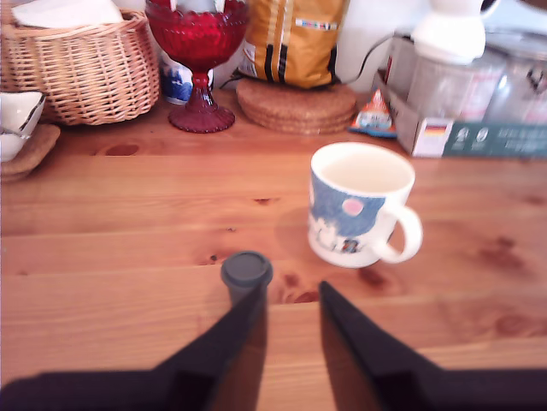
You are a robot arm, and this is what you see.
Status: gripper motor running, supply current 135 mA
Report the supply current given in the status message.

135 mA

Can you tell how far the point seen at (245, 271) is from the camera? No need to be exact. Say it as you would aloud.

twenty-six centimetres

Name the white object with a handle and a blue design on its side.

A mug

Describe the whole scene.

A wooden table holds a mug and a small dark object with a round top, with dark gripper fingers reaching in from the bottom. Behind them are a woven basket, a red glass goblet, a yellow bag, round brown mats and some containers in a box.

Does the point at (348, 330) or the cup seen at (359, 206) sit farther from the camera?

the cup seen at (359, 206)

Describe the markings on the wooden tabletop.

The wood has dark reddish-brown knots scattered across its surface.

